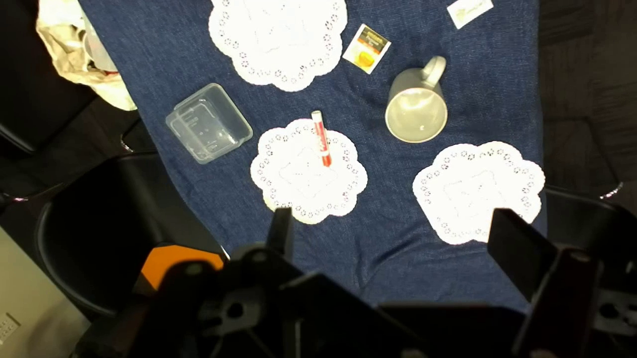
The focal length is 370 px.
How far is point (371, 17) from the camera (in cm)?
59.8
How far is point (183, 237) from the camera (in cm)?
146.9
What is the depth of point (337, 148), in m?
0.744
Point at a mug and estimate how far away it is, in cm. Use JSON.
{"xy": [416, 107], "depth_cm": 56.0}
